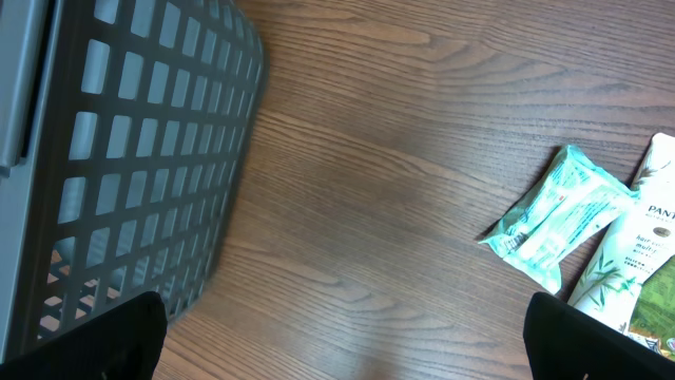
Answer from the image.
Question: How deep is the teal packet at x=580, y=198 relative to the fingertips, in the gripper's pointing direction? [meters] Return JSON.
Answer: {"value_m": 0.200}

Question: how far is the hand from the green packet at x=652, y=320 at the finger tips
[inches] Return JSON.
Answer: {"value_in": 14.2}

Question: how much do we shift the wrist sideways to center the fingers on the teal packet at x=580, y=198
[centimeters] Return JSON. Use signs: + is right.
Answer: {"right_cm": 21.7}

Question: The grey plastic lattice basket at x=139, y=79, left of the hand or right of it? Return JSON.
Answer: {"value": "left"}

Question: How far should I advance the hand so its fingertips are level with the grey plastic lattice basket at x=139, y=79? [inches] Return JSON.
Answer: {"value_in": 5.3}

